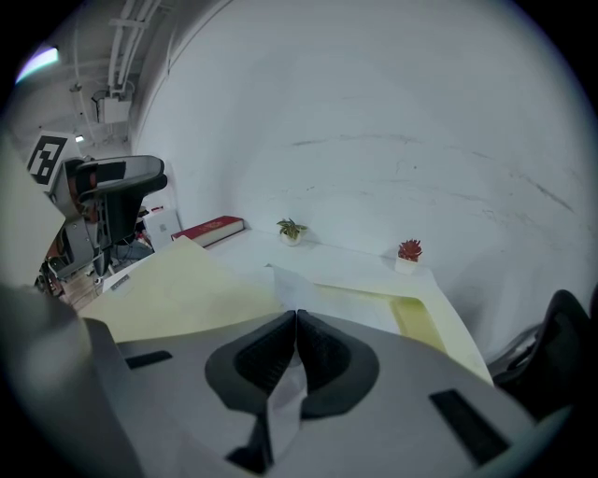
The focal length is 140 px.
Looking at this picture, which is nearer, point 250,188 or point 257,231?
point 250,188

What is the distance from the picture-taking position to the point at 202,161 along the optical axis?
1.946 feet

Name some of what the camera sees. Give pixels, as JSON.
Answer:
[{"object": "white sheet", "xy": [291, 288]}, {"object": "folder", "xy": [177, 290]}]

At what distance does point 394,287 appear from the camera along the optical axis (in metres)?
0.27

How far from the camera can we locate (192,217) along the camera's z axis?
861 mm

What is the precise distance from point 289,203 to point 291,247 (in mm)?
147

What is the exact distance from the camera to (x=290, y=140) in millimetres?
365

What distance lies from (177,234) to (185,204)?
1.916 ft

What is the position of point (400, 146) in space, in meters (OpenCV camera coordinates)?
(0.235, -0.218, 0.248)

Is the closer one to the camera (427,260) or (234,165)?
(427,260)

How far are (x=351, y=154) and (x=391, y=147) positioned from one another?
99 millimetres

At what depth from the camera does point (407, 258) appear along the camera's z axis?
277 mm

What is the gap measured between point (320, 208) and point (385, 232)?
197mm

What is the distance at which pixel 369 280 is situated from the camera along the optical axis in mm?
296

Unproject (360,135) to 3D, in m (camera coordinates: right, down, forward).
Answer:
(0.149, -0.255, 0.281)

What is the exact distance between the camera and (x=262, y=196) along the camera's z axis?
49.5 cm

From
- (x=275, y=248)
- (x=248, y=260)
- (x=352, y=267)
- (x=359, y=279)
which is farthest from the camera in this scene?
(x=275, y=248)

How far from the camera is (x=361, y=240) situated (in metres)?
0.39
